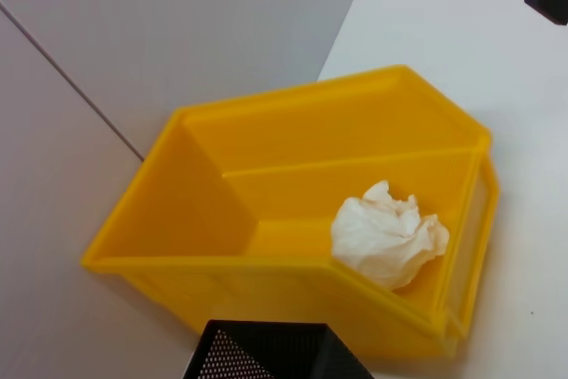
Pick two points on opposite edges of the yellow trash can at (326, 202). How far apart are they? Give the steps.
Real span ≈ 23.1 cm
Edge pixels: (137, 174), (490, 227)
Span in pixels = sqrt((490 - 137)^2 + (227 - 174)^2) = 357 px
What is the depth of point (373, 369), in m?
0.378
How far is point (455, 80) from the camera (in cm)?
51.6
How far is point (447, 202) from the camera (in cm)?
40.8
